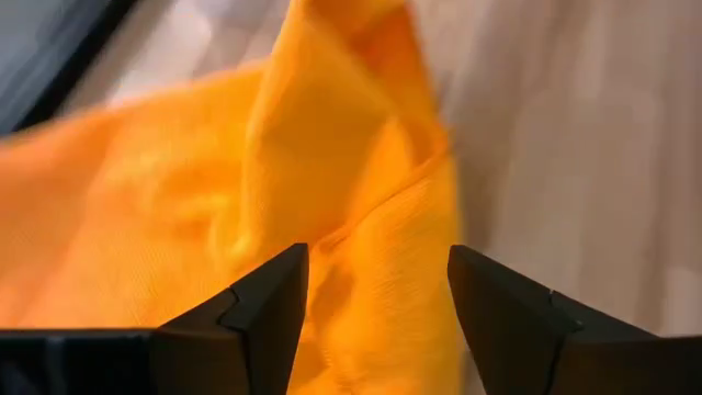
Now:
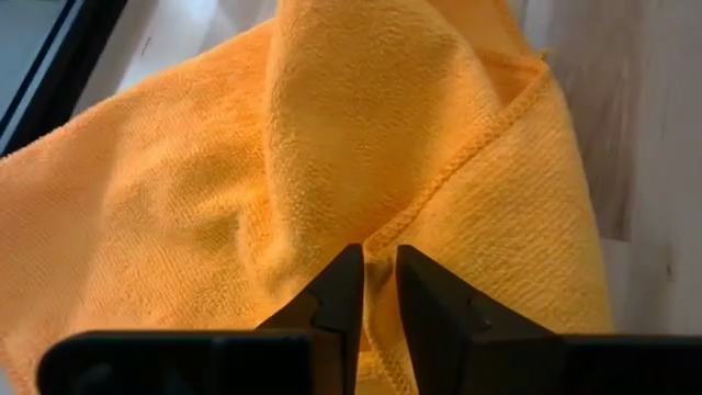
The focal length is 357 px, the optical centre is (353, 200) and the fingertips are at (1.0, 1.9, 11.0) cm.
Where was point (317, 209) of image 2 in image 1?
[277, 219]
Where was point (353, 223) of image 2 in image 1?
[304, 231]
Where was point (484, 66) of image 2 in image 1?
[408, 134]
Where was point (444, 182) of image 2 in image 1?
[371, 212]
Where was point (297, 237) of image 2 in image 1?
[259, 238]
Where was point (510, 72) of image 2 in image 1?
[425, 141]
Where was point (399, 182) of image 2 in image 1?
[340, 206]
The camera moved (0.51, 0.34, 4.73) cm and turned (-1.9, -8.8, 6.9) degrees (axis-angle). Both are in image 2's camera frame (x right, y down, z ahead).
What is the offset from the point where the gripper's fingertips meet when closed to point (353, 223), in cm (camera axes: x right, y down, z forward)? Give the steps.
Same point in image 1: (304, 231)
Lens distortion: small, but the point shifts too little to triangulate reliably
Depth ≈ 11.4 cm
Right of the camera = (x − centre x) × depth / focal length = (353 − 353) × 11.4 / 357 = 0.0 cm
Down from the camera = (y − centre y) × depth / focal length = (223 − 200) × 11.4 / 357 = 0.7 cm
From the fingertips = (right, down, depth) − fingertips = (0.0, 0.7, 11.4) − (1.0, 1.9, 11.0) = (-1.0, -1.2, 0.4) cm
If I closed now, would that point be between the fingertips? maybe
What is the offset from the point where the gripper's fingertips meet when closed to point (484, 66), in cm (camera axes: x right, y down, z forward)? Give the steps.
Same point in image 1: (408, 134)
Lens distortion: small
With the camera's turn undone = (408, 134) rotated by (1.9, 8.8, -6.9) degrees = (457, 109)
Shift in y = 109 − 66 = 43 px
Pixels from centre = 109 − 200 = -91 px
Depth = (focal length × move down − pixels from centre × move ahead) / shift = (357 × 0.34 − (-91) × 4.73) / 43 = (121.38 − (-430.43)) / 43 = 551.81 / 43 = 12.8 cm
Right of the camera = (x − centre x) × depth / focal length = (484 − 353) × 12.8 / 357 = 4.7 cm
Down from the camera = (y − centre y) × depth / focal length = (66 − 200) × 12.8 / 357 = -4.8 cm
From the fingertips = (right, down, depth) − fingertips = (4.7, -4.8, 12.8) − (1.0, 1.9, 11.0) = (3.7, -6.7, 1.8) cm
If I closed now, would that point be between the fingertips? no
